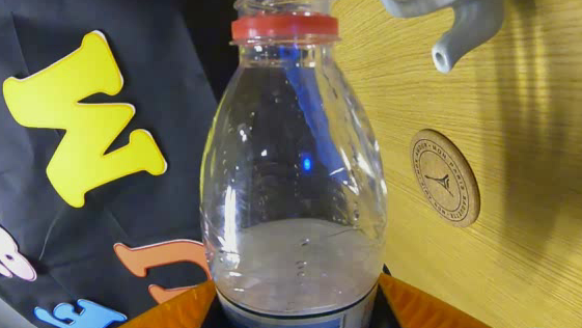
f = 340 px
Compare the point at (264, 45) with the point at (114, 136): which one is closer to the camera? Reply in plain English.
The point at (264, 45), I think.

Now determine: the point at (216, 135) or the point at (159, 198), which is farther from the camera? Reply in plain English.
The more distant is the point at (159, 198).

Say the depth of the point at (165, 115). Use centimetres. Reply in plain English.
About 63.7 centimeters from the camera.

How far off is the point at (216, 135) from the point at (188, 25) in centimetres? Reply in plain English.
It's about 61.3 centimeters.

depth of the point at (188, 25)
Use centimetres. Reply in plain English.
Somewhere near 59.4 centimeters.

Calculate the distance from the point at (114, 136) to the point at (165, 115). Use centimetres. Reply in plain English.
12.5 centimeters or so.

